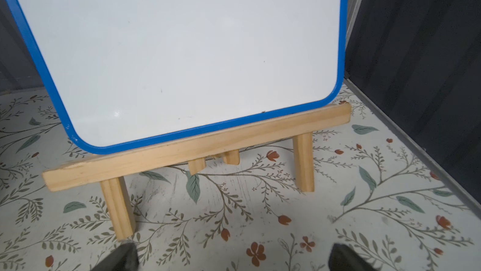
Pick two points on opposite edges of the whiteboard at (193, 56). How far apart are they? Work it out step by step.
Actual size ≈ 20.7 cm
Edges: (32, 56), (343, 56)
Size in pixels = 343 - 32 = 311 px
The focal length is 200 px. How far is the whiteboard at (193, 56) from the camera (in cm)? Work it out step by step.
Depth = focal length × actual size / size in pixels = 200 × 20.7 / 311 = 13.3 cm
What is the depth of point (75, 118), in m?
0.14
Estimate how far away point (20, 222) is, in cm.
20.5
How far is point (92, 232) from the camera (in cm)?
19.6
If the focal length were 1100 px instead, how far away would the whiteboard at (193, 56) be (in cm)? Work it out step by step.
Depth = focal length × actual size / size in pixels = 1100 × 20.7 / 311 = 73.2 cm
